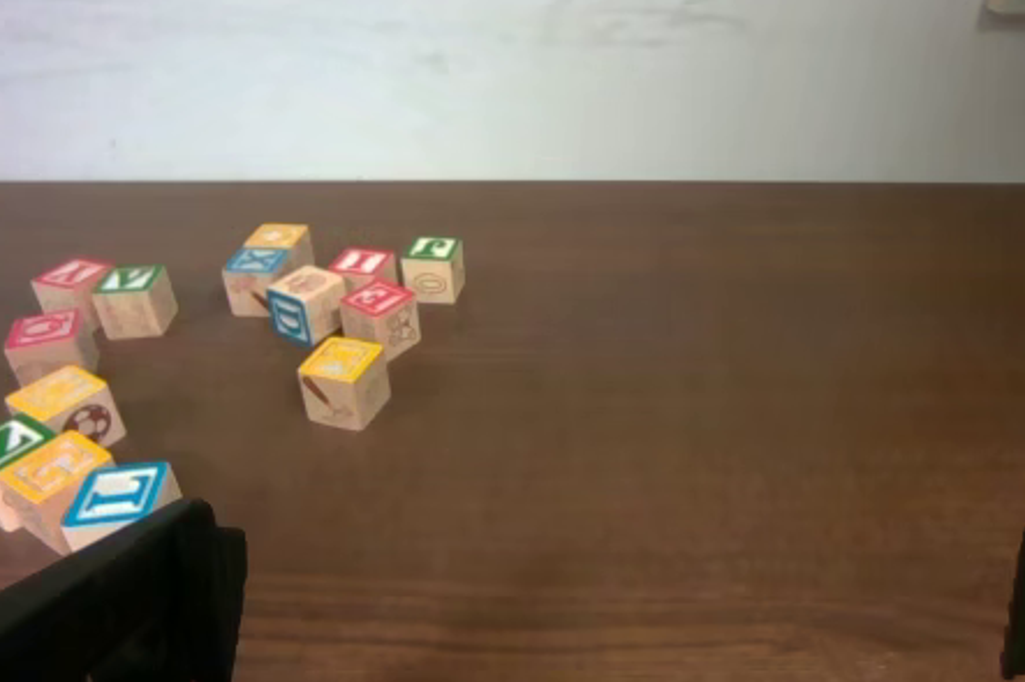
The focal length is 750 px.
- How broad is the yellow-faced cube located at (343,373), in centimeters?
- The physical width of the yellow-faced cube located at (343,373) comes out to 4.0cm.
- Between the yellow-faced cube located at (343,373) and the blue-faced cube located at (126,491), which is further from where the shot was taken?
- Between the yellow-faced cube located at (343,373) and the blue-faced cube located at (126,491), the one that lies farther from the camera is the yellow-faced cube.
